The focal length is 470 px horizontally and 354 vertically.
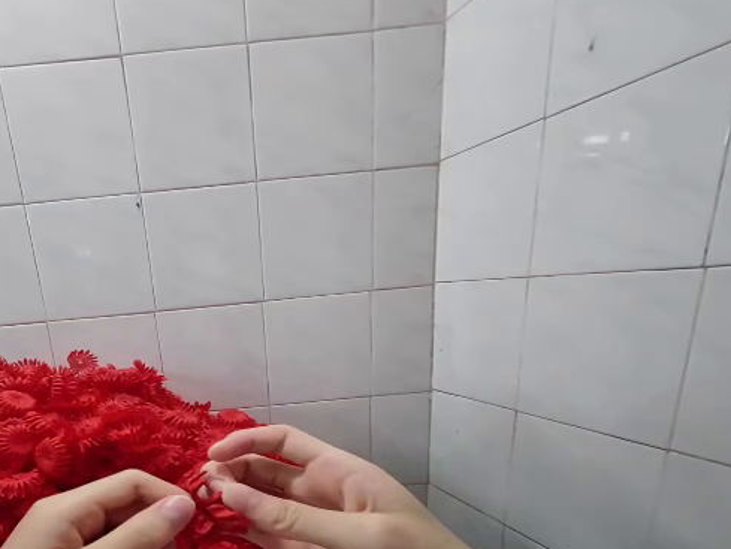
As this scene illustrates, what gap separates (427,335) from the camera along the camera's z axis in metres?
0.79

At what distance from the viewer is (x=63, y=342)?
1.799 feet

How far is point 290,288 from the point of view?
69.5 centimetres

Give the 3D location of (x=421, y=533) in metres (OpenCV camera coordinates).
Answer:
(0.023, 0.110, 0.163)

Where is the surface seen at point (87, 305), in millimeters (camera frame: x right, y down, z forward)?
(-332, 31, 565)

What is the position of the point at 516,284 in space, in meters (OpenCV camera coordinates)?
(0.150, 0.025, 0.690)

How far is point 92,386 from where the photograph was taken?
16.89 inches

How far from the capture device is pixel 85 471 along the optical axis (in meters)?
0.28

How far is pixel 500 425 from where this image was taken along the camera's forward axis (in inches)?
27.87

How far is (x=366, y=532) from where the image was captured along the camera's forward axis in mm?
155

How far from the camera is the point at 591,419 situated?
614 millimetres

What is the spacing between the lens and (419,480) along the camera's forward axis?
2.717ft
